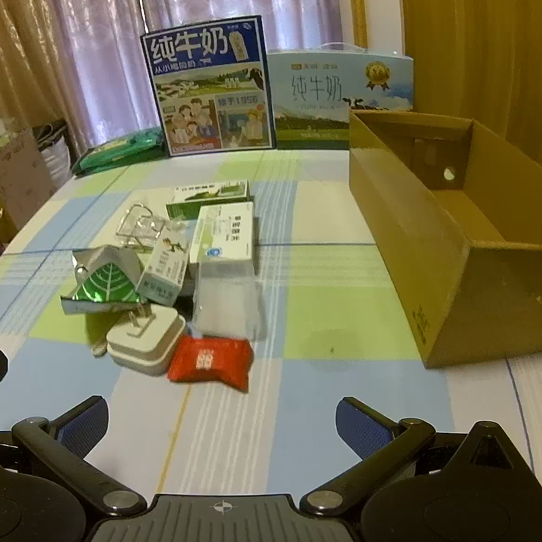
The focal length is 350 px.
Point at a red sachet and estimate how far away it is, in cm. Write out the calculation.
Location: (224, 360)
Edge pixels: (174, 354), (249, 366)
Apparent span = √((249 − 174)² + (366 − 354)²) = 76 px
Physical span ≈ 6.7 cm
Depth = focal length × physical span / apparent span = 350 × 6.7 / 76 = 30.9 cm
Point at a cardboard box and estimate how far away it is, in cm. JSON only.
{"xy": [487, 247], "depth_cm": 17.1}
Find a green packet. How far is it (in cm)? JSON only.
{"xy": [147, 144], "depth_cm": 65.7}
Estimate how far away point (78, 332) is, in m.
0.362
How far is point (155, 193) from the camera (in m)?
0.572
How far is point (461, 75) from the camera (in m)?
0.502
